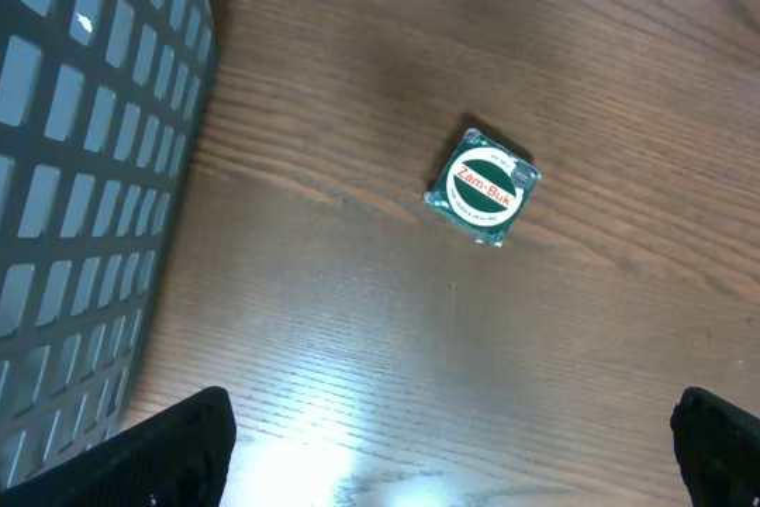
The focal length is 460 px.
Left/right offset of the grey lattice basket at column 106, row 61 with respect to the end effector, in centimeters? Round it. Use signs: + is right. -13
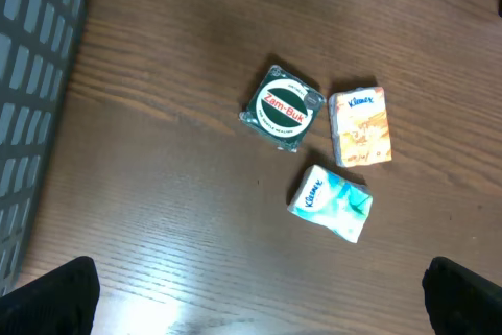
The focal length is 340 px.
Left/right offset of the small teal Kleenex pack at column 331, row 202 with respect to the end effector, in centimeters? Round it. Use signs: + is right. 7
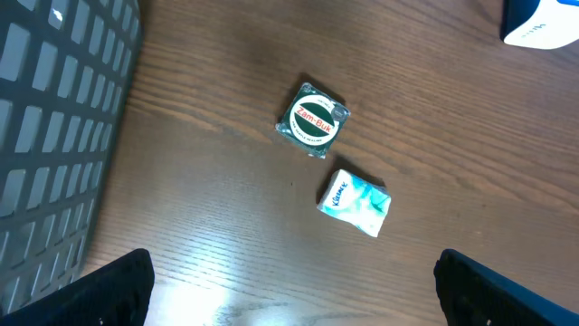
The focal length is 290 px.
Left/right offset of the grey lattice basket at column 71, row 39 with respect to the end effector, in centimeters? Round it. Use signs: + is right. -13
